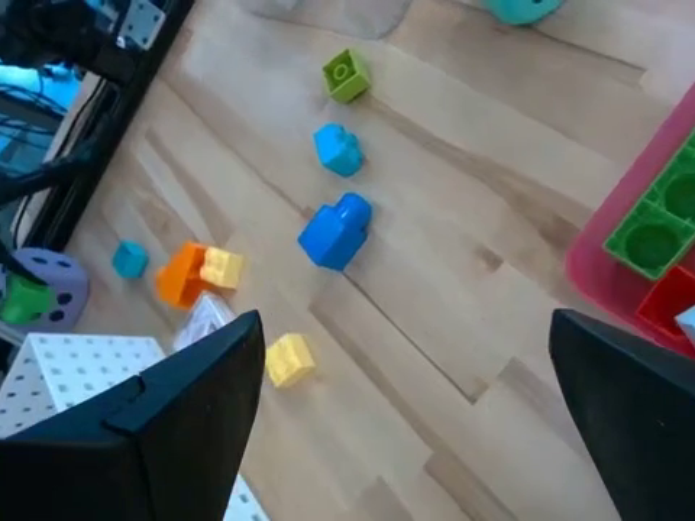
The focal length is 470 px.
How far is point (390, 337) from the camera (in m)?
0.351
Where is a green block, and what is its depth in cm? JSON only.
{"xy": [345, 71], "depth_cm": 39.8}
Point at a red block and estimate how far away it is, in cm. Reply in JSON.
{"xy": [681, 290], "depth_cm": 22.4}
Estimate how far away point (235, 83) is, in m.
0.509
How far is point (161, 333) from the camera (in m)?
0.503
